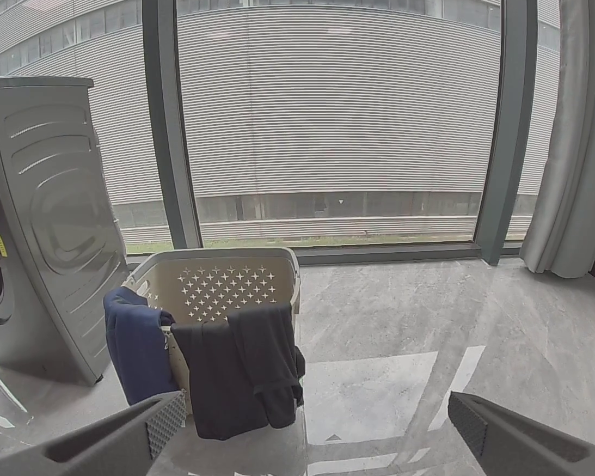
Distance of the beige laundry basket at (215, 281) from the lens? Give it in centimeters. Around 73.6 cm.
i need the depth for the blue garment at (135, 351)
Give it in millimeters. Around 458 mm.
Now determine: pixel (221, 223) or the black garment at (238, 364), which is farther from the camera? Pixel (221, 223).
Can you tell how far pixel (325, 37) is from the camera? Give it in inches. Around 39.5 in.
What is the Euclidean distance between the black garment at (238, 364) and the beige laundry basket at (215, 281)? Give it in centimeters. Around 30.0 cm.
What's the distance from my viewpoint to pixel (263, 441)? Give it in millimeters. Around 568 mm.
